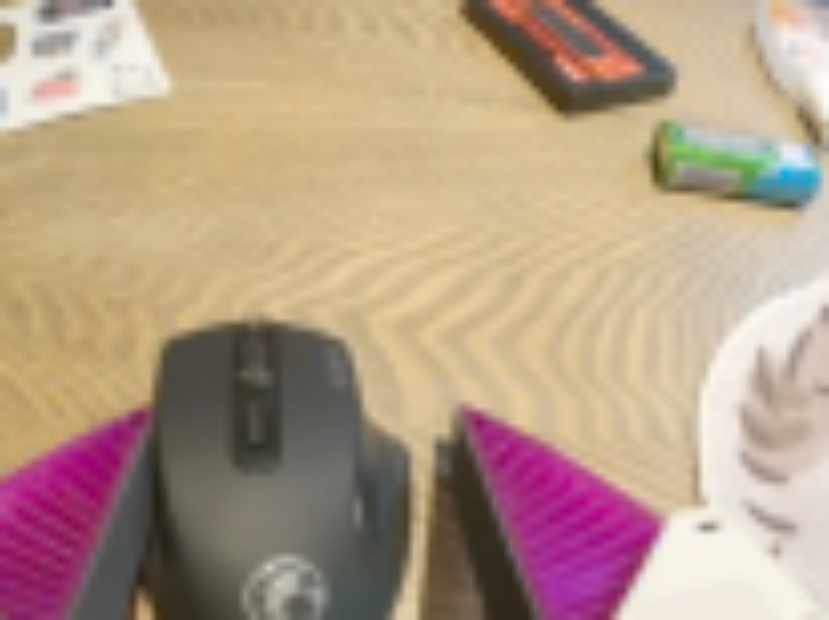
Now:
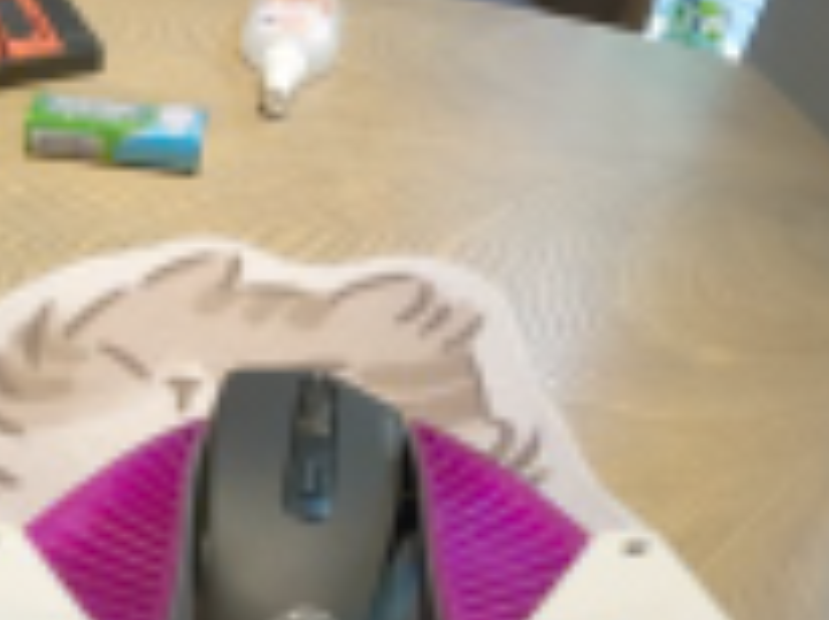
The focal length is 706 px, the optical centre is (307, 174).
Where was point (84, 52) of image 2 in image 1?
[662, 75]
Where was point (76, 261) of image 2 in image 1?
[759, 303]
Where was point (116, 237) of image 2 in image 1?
[778, 276]
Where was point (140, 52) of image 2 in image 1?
[690, 74]
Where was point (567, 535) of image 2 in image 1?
on the gripper
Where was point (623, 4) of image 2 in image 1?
out of view
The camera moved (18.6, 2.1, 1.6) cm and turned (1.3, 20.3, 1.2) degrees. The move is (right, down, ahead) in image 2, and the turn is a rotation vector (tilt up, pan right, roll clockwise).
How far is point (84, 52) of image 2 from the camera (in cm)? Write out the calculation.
Match in image 1: (662, 75)
Lens distortion: too large to triangulate
Depth ≈ 37.9 cm
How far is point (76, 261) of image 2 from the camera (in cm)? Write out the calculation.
Match in image 1: (759, 303)
Lens distortion: too large to triangulate
Depth ≈ 27.5 cm
